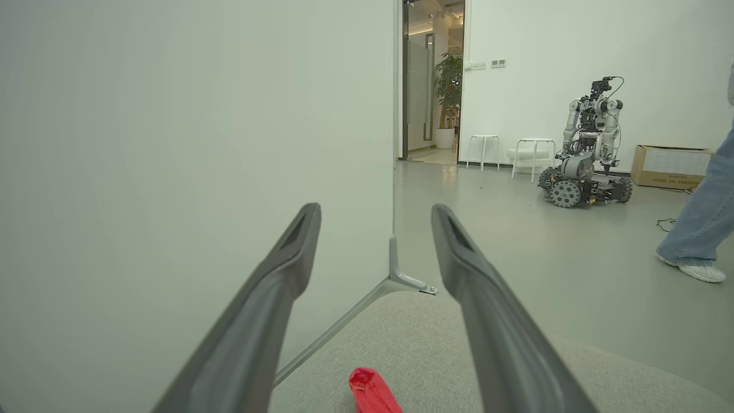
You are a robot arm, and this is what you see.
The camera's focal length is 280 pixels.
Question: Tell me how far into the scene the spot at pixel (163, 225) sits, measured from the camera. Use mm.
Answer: 448 mm

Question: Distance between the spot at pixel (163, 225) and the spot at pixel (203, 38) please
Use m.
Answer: 0.318 m

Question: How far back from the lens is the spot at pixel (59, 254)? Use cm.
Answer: 35.0 cm

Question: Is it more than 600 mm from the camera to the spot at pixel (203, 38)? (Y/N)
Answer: N

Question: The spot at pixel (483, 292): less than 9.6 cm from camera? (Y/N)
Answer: Y

